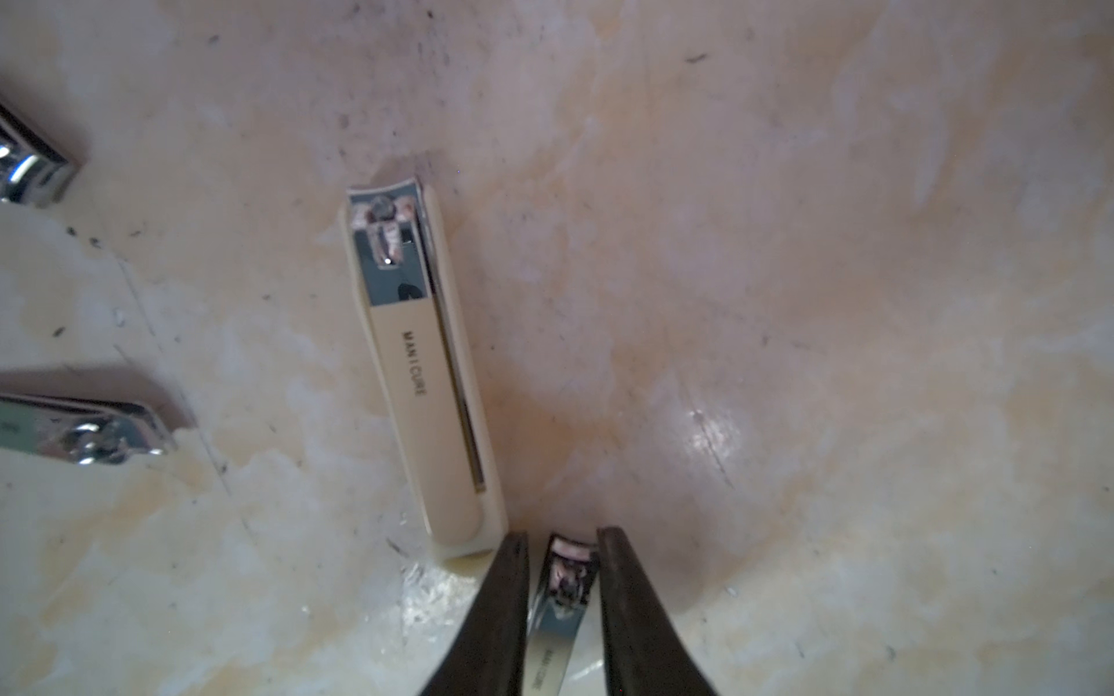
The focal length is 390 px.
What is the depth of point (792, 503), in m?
0.104
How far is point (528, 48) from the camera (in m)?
0.094
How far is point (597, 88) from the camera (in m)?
0.095
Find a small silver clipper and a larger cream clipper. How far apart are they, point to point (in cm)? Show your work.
Small silver clipper: at (567, 577), depth ≈ 10.1 cm
Larger cream clipper: at (428, 373), depth ≈ 9.1 cm
Difference in the image plane ≈ 5.9 cm
Depth difference = 10.1 − 9.1 = 1.0 cm
Straight-line distance = √(difference in the image plane² + depth difference²) = √(5.9² + 1.0²) = 6.0 cm
